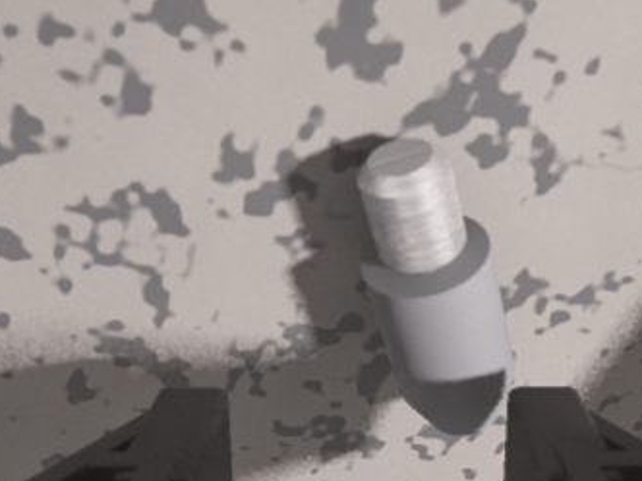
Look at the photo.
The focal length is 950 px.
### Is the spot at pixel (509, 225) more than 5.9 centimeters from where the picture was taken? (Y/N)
Y

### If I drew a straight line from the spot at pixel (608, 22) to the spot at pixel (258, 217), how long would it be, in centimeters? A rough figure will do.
Roughly 5 centimeters.

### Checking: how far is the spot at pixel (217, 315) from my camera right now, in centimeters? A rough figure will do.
Close to 13 centimeters.

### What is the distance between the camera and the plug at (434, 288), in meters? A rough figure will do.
It's roughly 0.11 meters from the lens.

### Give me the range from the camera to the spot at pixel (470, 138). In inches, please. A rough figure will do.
Maybe 5 inches.

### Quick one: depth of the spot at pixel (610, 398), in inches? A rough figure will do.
Its depth is about 6 inches.

